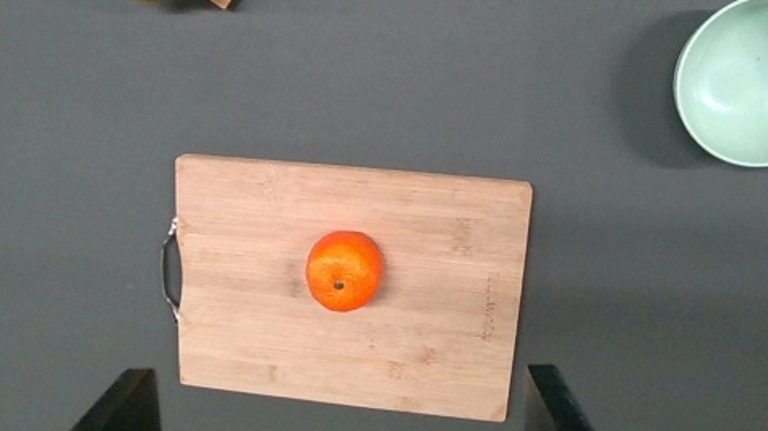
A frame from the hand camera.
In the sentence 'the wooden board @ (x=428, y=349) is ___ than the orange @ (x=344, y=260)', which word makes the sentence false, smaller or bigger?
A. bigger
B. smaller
B
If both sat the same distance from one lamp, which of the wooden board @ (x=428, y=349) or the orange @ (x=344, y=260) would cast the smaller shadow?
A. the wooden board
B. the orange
B
